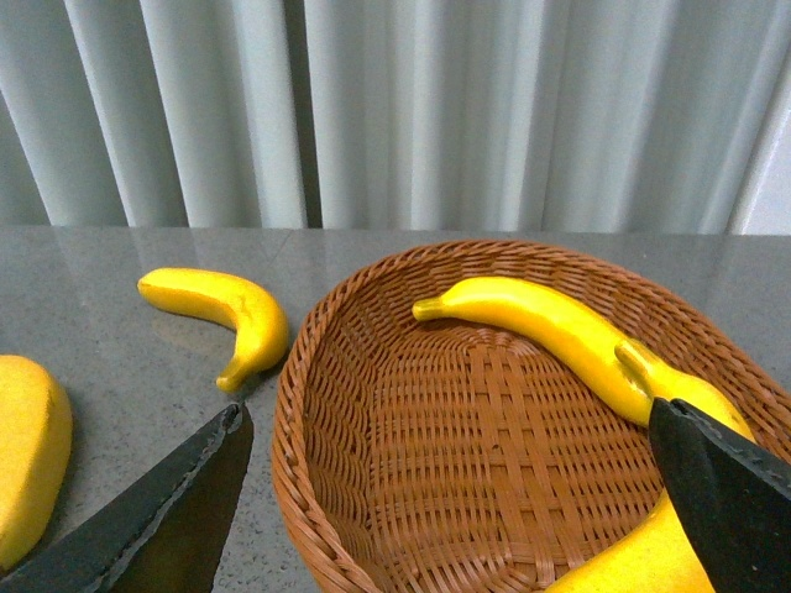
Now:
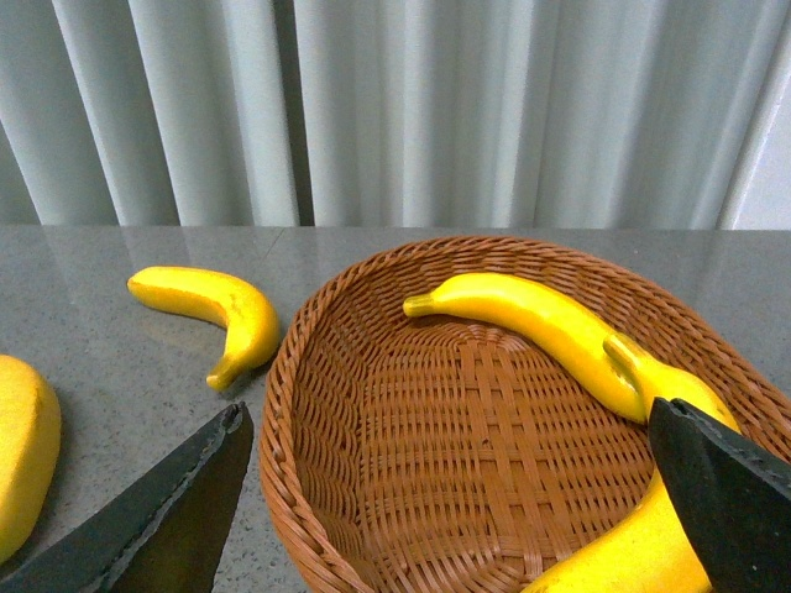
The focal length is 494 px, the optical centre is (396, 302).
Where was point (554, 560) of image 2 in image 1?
[566, 567]
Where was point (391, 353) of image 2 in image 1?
[400, 357]
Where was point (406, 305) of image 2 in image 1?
[415, 309]
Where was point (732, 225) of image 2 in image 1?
[742, 230]
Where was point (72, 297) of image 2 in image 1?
[82, 297]
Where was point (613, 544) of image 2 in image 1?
[627, 552]
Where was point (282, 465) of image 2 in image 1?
[294, 468]
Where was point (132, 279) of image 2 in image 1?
[142, 281]
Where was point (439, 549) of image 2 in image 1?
[450, 554]
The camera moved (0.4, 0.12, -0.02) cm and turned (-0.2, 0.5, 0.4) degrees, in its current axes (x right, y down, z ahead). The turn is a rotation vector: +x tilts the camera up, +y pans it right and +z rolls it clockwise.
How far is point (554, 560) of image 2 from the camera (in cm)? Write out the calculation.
Same point in image 1: (566, 567)
Lens distortion: small
With the camera's turn undone = (566, 567) rotated by (0.2, -0.5, -0.4) degrees = (563, 563)
Disparity in x = 563 - 554 = 9 px, too small to triangulate
Depth ≈ 22.6 cm
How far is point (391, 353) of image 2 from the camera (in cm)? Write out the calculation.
Same point in image 1: (400, 357)
Lens distortion: small
With the camera's turn undone = (400, 357) rotated by (0.2, -0.5, -0.4) degrees = (396, 355)
Disparity in x = 396 - 391 = 5 px, too small to triangulate
Depth ≈ 36.3 cm
